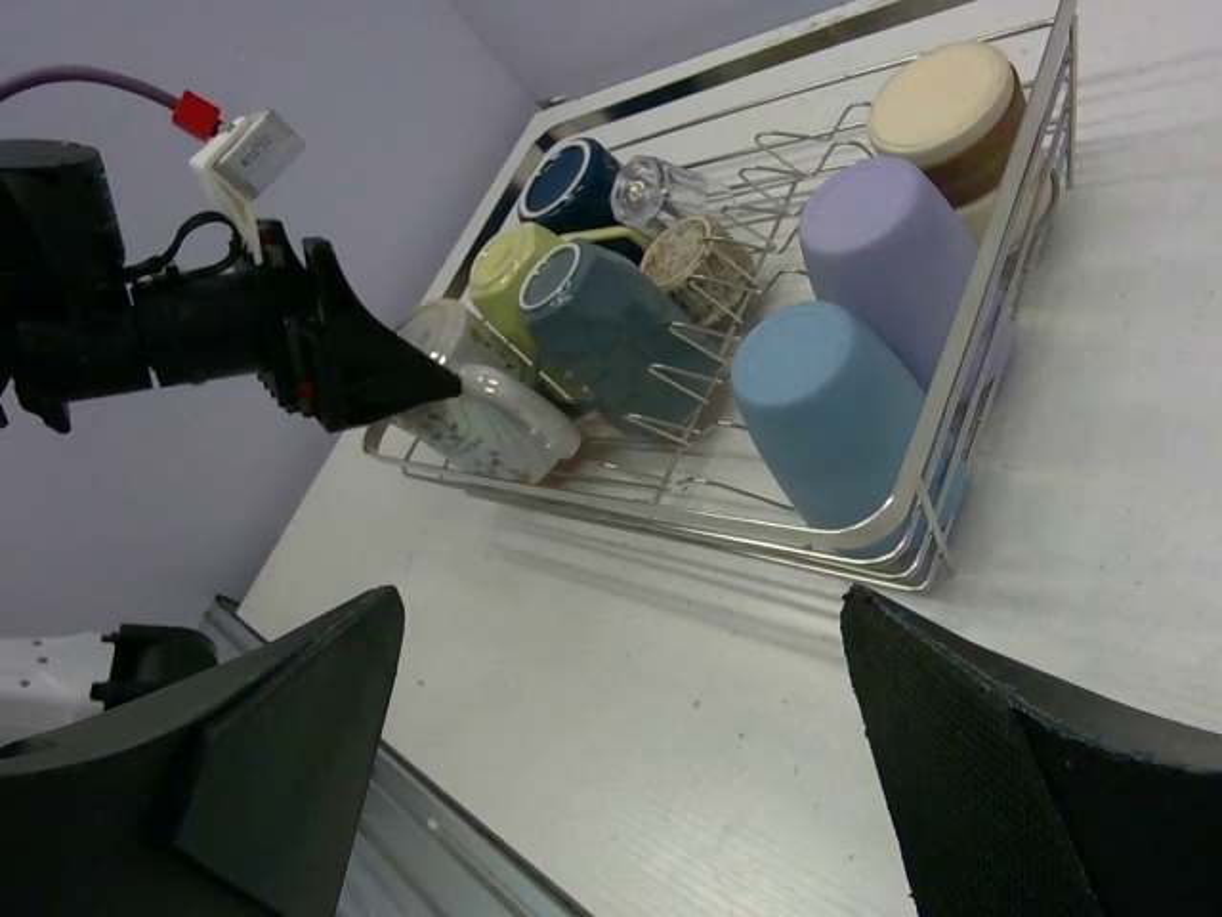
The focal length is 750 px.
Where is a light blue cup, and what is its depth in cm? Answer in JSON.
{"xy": [829, 402], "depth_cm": 26.8}
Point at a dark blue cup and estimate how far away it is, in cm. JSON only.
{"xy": [566, 199], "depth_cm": 52.1}
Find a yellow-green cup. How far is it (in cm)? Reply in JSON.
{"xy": [510, 253], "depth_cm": 47.1}
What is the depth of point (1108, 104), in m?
0.415
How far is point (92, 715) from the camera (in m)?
0.076
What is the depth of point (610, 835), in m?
0.388
